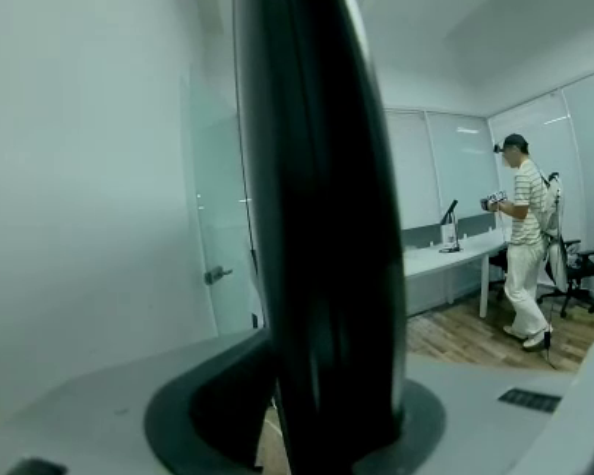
At what distance from the camera does point (425, 205) appear?
=> 2.17 m.
Work out whether point (164, 195) or point (135, 130) is the more distant one.
=> Point (164, 195).
I'm trying to figure out if point (220, 282) or point (458, 110) is closer to the camera. Which?
=> Point (220, 282).
Tell me which of point (463, 92) and point (227, 110) sits nearer to the lens.
=> Point (227, 110).
Please estimate how far point (463, 92) lies from point (135, 130).
=> 3.43 m.
dist point (164, 195) to point (425, 205)?
=> 2.35 m.
